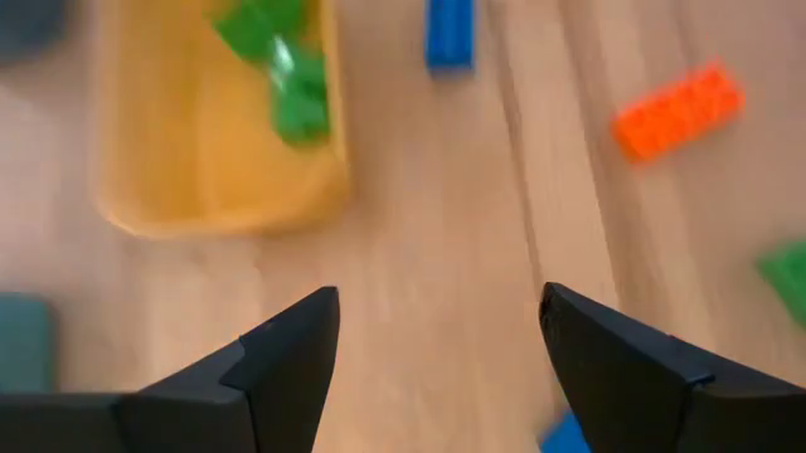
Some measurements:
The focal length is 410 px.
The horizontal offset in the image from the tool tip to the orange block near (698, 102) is 166 millimetres right.
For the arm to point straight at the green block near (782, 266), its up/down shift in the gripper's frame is 41 millimetres down.
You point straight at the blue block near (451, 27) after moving 20 millimetres right and 91 millimetres up.
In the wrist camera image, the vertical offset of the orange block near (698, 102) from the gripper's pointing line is 45 millimetres up.
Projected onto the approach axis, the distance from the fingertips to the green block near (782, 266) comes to 112 millimetres.
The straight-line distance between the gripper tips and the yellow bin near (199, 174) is 266 millimetres.
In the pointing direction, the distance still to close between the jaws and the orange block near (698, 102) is 160 millimetres.
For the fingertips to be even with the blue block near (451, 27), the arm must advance 211 millimetres.
